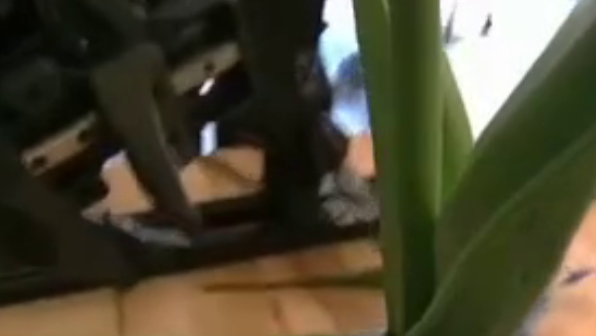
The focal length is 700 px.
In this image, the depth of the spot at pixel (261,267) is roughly 626 mm.
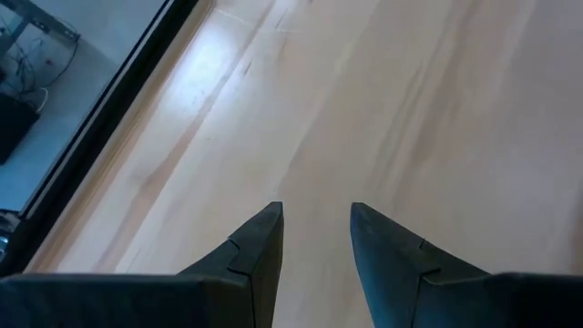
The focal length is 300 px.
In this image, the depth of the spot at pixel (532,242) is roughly 128 mm.
